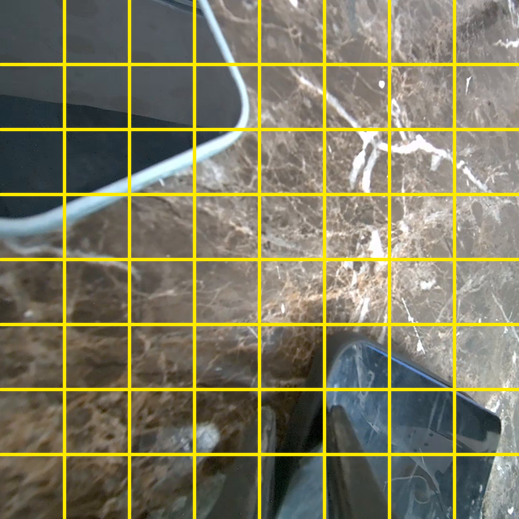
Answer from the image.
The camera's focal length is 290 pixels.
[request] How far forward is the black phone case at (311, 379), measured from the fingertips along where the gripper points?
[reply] 1.2cm
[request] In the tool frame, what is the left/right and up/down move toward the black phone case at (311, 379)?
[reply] right: 0.5cm, up: 0.6cm
